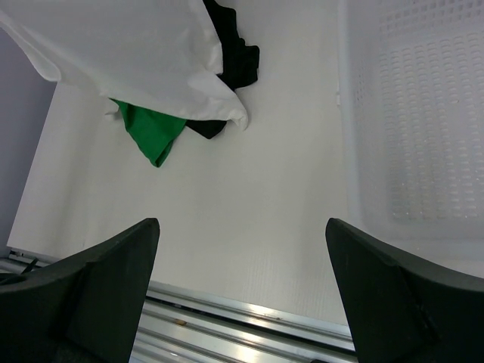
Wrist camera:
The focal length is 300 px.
How much approach distance remains between the fingertips and the white basket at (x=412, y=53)? Use inches. Return JSON. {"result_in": 13.2}
What's the lateral misalignment of the white basket relative to the jaws? Use inches. Return JSON. Use signs: + is right. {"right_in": 9.7}
